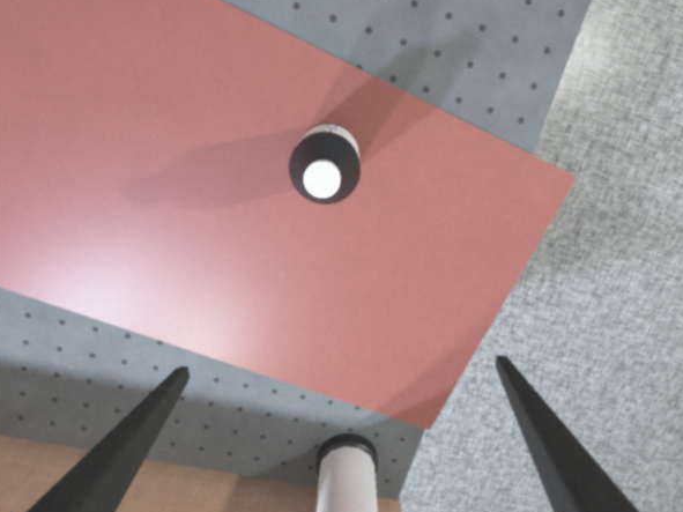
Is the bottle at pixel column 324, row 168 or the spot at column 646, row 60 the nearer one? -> The bottle at pixel column 324, row 168 is nearer the lens.
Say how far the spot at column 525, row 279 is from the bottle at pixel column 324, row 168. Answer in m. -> Around 1.084 meters.
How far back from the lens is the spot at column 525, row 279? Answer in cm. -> 132.2 centimeters, roughly.
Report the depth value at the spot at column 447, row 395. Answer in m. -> Close to 0.673 meters.
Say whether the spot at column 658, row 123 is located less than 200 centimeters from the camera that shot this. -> yes
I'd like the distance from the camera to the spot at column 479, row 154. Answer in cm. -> Its depth is about 55.5 centimeters.
